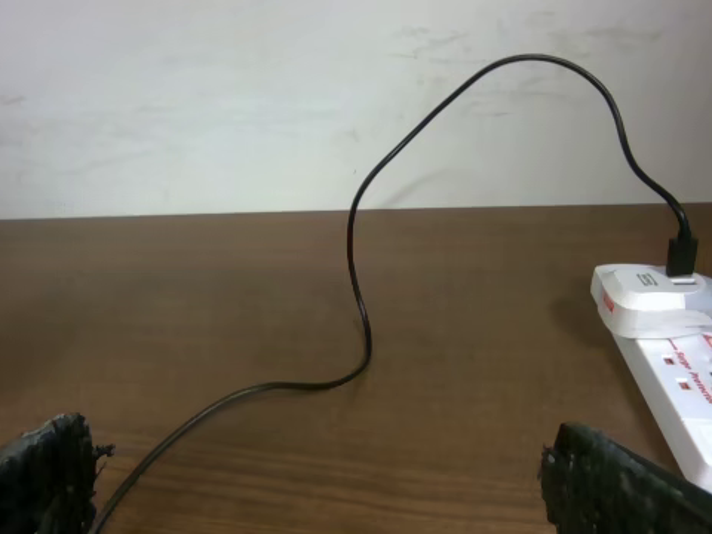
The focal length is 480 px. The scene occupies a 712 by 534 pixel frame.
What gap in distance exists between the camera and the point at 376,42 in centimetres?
53.5

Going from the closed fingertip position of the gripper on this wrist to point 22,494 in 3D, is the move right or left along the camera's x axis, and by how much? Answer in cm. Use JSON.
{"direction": "left", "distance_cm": 4.5}

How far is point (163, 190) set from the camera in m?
0.651

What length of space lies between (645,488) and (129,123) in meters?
0.671

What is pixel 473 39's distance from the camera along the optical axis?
52.5 centimetres

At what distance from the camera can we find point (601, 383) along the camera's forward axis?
13.52 inches

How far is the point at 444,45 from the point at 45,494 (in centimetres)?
55.3

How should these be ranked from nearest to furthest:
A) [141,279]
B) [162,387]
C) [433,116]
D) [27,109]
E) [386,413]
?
[386,413] < [162,387] < [141,279] < [433,116] < [27,109]

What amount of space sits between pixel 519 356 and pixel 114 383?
31.5 centimetres

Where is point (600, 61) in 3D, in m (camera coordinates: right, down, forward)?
(0.258, -0.218, 0.524)

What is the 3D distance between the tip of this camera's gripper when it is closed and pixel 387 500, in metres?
0.203

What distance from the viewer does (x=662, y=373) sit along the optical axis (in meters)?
0.310

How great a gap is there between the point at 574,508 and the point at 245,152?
1.926 ft

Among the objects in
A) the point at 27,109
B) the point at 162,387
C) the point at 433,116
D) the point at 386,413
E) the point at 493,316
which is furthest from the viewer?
the point at 27,109

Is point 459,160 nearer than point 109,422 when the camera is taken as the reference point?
No

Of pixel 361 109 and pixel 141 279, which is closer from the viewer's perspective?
pixel 141 279

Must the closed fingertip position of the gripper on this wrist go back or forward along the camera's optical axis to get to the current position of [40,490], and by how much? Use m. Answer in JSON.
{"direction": "back", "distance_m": 0.019}

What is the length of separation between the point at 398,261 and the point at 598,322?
0.194 m

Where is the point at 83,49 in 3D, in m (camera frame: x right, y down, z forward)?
(-0.335, -0.268, 0.567)

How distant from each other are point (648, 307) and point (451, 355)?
0.135 m

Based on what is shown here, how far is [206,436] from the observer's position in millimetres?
317

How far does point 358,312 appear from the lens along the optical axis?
43.5 cm

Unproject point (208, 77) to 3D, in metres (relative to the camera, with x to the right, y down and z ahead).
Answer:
(-0.179, -0.229, 0.570)

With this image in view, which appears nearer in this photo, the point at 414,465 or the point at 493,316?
the point at 414,465

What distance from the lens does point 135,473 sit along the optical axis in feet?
0.961

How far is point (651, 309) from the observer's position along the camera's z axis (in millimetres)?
327

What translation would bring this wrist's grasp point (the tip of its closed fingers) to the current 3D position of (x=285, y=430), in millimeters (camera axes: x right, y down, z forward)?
(-41, 75, 224)
